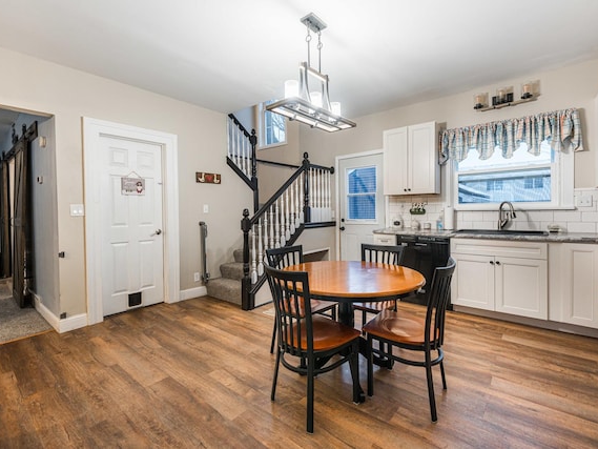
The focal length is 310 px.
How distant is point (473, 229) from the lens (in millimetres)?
3860

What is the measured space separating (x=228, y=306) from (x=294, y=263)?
1.36 meters

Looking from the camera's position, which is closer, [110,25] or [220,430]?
[220,430]

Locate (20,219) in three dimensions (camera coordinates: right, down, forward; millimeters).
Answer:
(-3510, -64, 3946)

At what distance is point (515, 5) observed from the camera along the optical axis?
7.33ft

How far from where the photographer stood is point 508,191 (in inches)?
144

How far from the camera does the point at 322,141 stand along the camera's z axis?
17.7ft

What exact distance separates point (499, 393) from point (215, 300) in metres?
3.28

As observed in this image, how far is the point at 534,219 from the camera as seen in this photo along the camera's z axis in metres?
3.47

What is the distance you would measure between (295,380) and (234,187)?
3228 millimetres

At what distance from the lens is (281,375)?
2264 millimetres

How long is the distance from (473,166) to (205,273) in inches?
152

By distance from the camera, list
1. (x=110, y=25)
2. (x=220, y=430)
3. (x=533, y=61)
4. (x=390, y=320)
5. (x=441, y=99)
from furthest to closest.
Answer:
(x=441, y=99) → (x=533, y=61) → (x=110, y=25) → (x=390, y=320) → (x=220, y=430)

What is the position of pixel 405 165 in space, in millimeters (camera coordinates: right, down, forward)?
(1438, -794, 4129)

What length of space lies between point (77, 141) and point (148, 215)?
1074mm

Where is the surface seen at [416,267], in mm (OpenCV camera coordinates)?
(1430, 525, 3701)

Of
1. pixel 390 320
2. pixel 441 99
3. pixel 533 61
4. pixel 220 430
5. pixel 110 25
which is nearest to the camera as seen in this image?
pixel 220 430

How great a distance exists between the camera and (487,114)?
12.3 ft

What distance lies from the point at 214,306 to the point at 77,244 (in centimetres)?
164

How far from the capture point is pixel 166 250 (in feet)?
13.2

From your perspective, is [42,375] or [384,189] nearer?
[42,375]

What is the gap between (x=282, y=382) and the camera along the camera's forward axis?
2180 mm

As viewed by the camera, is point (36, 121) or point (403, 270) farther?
point (36, 121)
